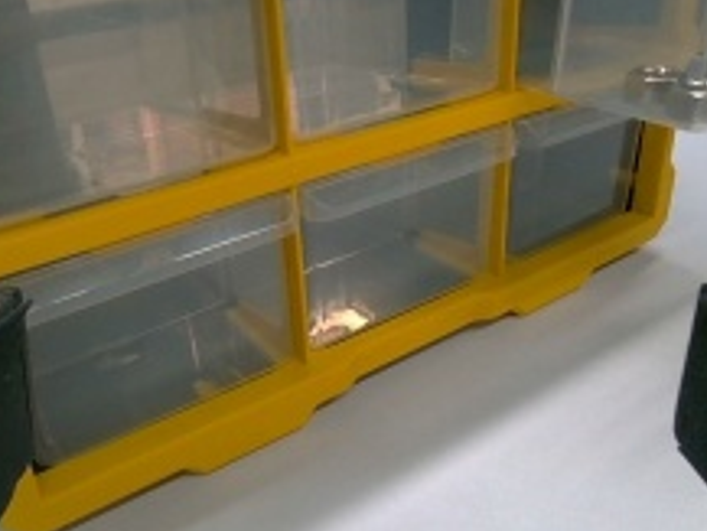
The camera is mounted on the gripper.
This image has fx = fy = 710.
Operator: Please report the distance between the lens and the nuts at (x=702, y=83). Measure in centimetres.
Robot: That's 27.4 centimetres.
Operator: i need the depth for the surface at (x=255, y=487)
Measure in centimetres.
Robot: Looks like 27.7 centimetres.
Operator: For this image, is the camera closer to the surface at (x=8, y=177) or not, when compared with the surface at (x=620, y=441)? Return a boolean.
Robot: True
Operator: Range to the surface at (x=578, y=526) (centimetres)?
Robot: Roughly 26.0 centimetres.
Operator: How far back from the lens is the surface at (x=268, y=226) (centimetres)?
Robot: Close to 26.4 centimetres.
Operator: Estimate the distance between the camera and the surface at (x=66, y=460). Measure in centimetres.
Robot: Looks like 25.5 centimetres.
